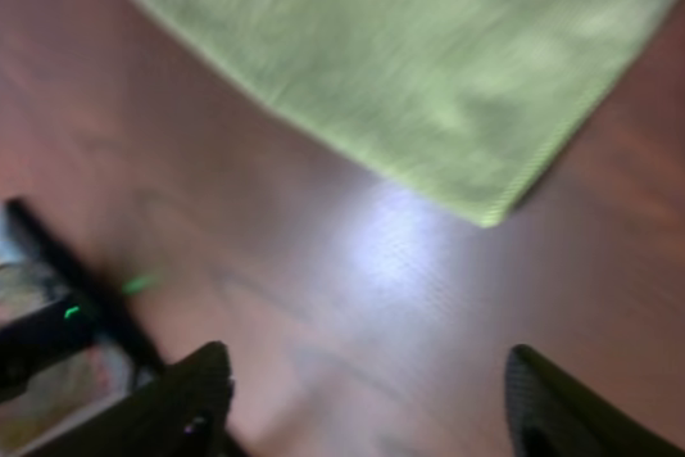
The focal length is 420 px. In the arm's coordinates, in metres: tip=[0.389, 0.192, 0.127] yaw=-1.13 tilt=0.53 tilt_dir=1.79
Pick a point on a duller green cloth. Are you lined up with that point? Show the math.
Duller green cloth: at (447, 85)
Spot straight below the gripper: (503, 220)
Error right in the image ≈ -0.031 m
Error up in the image ≈ 0.064 m
Image right, in the arm's axes = (cos(yaw), sin(yaw)) = (cos(-1.13), sin(-1.13)) = (0.427, -0.904)
Image up, in the arm's axes = (-sin(yaw), cos(yaw)) = (0.904, 0.427)
Move = error right · image right + error up · image up = -0.031 · (0.427, -0.904) + 0.064 · (0.904, 0.427) = (0.045, 0.055) m
Goal = tip + move = (0.389, 0.192) + (0.045, 0.055) = (0.434, 0.247) m
Length of the move = √(0.045² + 0.055²) = 0.071 m
Lined up (within 0.02 m)? 0.071 ≥ 0.02, so no
